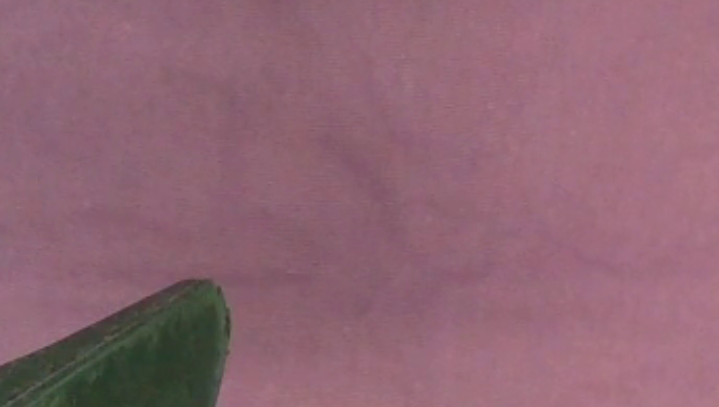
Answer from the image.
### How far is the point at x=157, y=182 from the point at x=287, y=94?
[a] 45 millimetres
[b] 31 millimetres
[a]

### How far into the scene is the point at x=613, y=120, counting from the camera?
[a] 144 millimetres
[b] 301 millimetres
[b]

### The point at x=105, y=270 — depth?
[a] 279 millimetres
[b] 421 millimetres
[a]

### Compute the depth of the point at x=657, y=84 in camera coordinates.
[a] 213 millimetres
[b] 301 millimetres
[b]

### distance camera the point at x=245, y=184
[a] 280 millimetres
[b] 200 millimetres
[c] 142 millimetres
[a]

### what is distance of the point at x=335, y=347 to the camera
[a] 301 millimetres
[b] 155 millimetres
[a]

